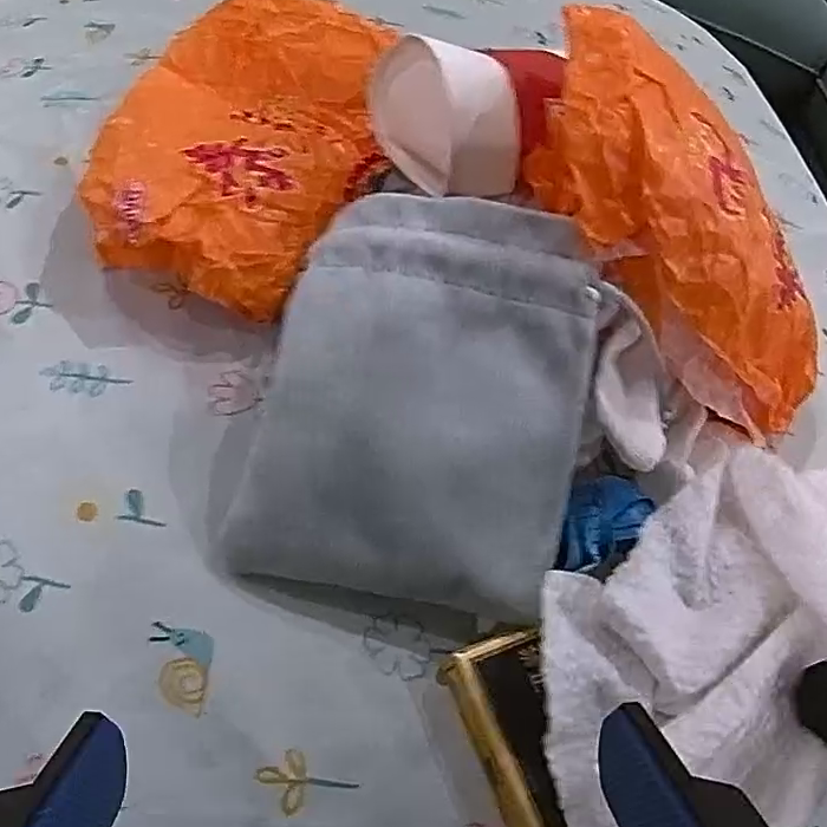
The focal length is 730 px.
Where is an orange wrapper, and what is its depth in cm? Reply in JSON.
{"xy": [233, 150], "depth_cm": 18.7}
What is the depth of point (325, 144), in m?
0.20
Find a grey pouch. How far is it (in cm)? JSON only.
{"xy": [423, 407], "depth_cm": 15.0}
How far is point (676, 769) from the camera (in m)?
0.09
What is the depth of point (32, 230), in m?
0.20
